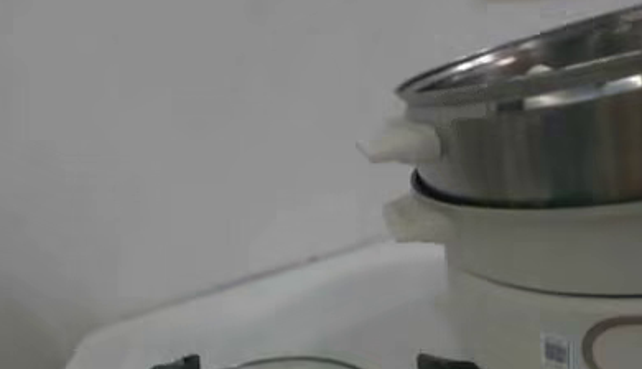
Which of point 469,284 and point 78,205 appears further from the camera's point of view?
point 78,205

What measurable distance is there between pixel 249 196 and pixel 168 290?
173mm

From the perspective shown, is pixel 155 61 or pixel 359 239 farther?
pixel 359 239

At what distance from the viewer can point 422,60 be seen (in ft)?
2.34

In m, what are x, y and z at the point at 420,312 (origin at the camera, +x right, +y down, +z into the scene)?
(0.098, 0.127, 0.535)

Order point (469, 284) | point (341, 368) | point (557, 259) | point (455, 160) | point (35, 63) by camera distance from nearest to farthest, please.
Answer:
1. point (557, 259)
2. point (455, 160)
3. point (469, 284)
4. point (341, 368)
5. point (35, 63)

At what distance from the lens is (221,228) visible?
28.30 inches

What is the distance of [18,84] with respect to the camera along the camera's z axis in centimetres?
65.4

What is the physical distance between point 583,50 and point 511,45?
0.203 feet

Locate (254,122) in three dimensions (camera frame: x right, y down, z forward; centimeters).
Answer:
(-8.7, -7.8, 69.9)

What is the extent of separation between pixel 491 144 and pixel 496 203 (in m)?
0.04

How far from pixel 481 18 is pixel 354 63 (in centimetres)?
16.7

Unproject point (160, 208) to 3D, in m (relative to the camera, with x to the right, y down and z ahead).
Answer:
(-0.213, 0.032, 0.703)

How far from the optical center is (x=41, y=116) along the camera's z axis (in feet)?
2.18

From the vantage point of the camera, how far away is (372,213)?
74.1cm

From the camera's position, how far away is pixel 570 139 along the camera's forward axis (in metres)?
0.29

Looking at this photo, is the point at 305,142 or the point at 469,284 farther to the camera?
the point at 305,142

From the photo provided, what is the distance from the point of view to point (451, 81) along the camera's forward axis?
1.588 ft

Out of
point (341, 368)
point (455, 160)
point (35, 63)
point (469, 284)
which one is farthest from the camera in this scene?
point (35, 63)

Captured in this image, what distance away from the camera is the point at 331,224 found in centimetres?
73.7

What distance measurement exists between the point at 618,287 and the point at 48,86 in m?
0.64

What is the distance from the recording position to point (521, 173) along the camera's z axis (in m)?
0.31

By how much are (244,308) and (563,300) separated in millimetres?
412
